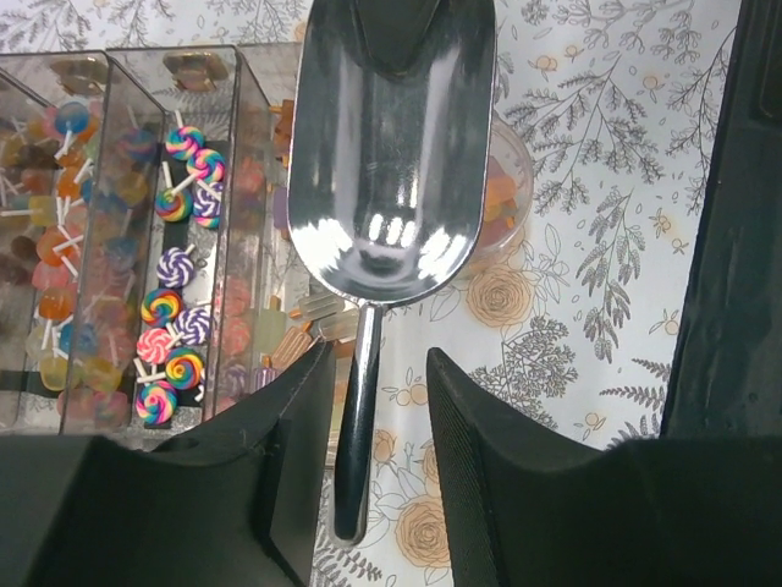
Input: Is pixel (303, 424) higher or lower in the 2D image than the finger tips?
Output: In the 2D image, pixel (303, 424) appears lower than the finger tips.
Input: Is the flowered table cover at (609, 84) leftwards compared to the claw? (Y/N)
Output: N
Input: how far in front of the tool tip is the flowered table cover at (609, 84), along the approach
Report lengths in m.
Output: 0.226 m ahead.
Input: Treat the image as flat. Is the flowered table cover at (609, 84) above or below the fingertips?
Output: In the image, the flowered table cover at (609, 84) is above the fingertips.
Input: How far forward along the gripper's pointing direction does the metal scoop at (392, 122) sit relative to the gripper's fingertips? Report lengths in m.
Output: Around 0.055 m forward.
